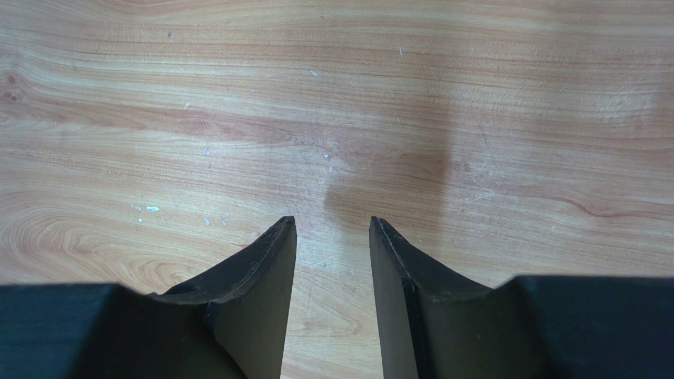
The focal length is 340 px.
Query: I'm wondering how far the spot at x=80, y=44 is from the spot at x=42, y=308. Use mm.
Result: 223 mm
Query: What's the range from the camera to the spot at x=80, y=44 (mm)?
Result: 196 mm
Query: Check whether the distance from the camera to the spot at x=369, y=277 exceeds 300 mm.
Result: nope
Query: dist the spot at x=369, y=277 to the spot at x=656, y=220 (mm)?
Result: 125 mm
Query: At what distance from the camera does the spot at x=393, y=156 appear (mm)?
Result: 162 mm
